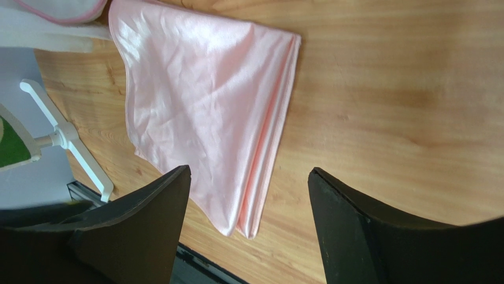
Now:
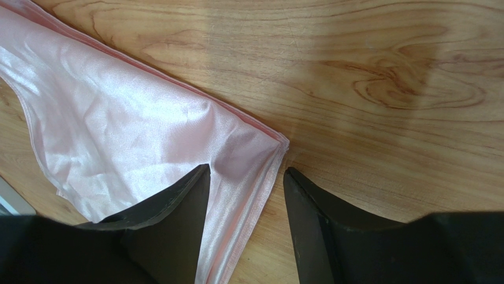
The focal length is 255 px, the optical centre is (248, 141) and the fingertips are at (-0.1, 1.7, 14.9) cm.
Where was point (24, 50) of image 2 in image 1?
[138, 20]
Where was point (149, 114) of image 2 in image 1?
[211, 48]
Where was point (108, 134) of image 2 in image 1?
[181, 76]
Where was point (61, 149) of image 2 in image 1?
[145, 104]
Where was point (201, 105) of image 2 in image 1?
[245, 25]
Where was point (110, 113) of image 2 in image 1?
[184, 59]
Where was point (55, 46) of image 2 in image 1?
[159, 9]
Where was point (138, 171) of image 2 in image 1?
[198, 103]
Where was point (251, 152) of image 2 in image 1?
[276, 53]
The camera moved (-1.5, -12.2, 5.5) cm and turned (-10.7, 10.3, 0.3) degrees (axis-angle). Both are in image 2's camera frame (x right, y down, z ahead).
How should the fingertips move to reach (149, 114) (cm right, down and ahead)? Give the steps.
Match in image 1: (211, 48)
Lens distortion: small
Without the rotation = (211, 48) rotated by (10.7, -10.3, -0.3) degrees = (155, -16)
Disparity in y = -16 − 114 = -130 px
Pixels from centre = -16 − 141 = -157 px
Depth = (focal length × move down − pixels from centre × move ahead) / disparity = (255 × (-12.2) − (-157) × 5.5) / (-130) = (-3111 − (-863.5)) / (-130) = -2247.5 / (-130) = 17.3 cm
Right of the camera = (x − centre x) × depth / focal length = (149 − 248) × 17.3 / 255 = -6.7 cm
Down from the camera = (y − centre y) × depth / focal length = (114 − 141) × 17.3 / 255 = -1.8 cm
From the fingertips = (right, down, depth) − fingertips = (-6.7, -1.8, 17.3) − (-0.1, 1.7, 14.9) = (-6.6, -3.5, 2.4) cm
Between the fingers? no
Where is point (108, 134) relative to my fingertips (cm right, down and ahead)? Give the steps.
Match in image 1: (181, 76)
Lens distortion: small
Without the rotation = (181, 76) rotated by (10.7, -10.3, -0.3) degrees = (121, 16)
Disparity in y = 16 − 134 = -118 px
Pixels from centre = 16 − 141 = -125 px
Depth = (focal length × move down − pixels from centre × move ahead) / disparity = (255 × (-12.2) − (-125) × 5.5) / (-118) = (-3111 − (-687.5)) / (-118) = -2423.5 / (-118) = 20.5 cm
Right of the camera = (x − centre x) × depth / focal length = (108 − 248) × 20.5 / 255 = -11.3 cm
Down from the camera = (y − centre y) × depth / focal length = (134 − 141) × 20.5 / 255 = -0.6 cm
From the fingertips = (right, down, depth) − fingertips = (-11.3, -0.6, 20.5) − (-0.1, 1.7, 14.9) = (-11.2, -2.3, 5.6) cm
Between the fingers? no
